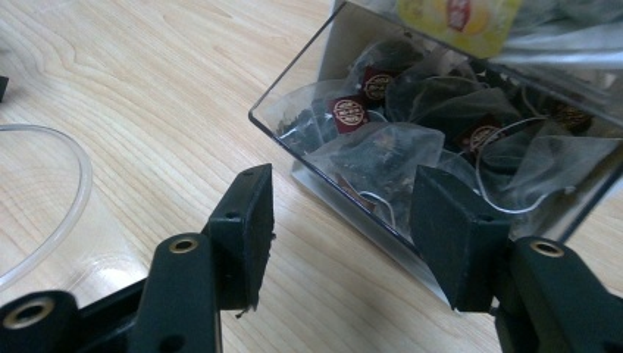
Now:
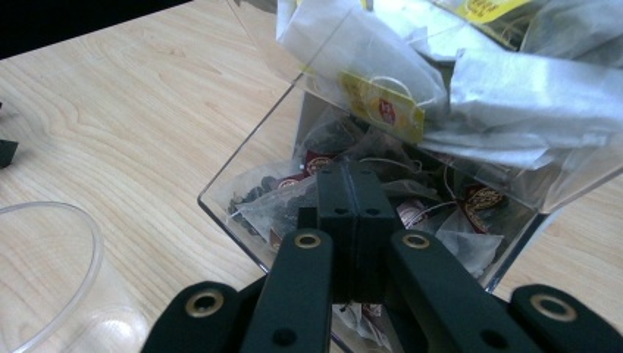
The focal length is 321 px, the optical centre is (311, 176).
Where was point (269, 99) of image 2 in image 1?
[283, 46]
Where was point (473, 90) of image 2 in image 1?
out of view
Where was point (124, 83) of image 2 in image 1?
[125, 22]
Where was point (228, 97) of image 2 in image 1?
[238, 42]
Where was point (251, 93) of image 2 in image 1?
[264, 39]
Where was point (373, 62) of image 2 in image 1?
out of view
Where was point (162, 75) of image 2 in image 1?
[167, 16]
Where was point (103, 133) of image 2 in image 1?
[102, 74]
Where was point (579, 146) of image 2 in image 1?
out of view
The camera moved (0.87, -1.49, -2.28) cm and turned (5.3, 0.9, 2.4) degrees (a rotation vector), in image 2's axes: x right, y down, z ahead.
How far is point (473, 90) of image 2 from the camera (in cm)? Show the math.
In image 1: out of view, so can't triangulate
Estimated depth ~ 8.0 cm
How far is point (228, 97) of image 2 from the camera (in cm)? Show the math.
In image 1: (238, 42)
Lens distortion: small
Corrected for the turn = (238, 42) rotated by (-5.3, -0.9, -2.4) degrees = (230, 78)
Disparity in y = 78 - 97 = -19 px
Pixels from centre = 78 - 176 = -98 px
Depth = (focal length * move down - pixels from centre * move ahead) / disparity = (321 * (-1.49) - (-98) * (-2.28)) / (-19) = (-478.29 - 223.44) / (-19) = -701.73 / (-19) = 36.9 cm
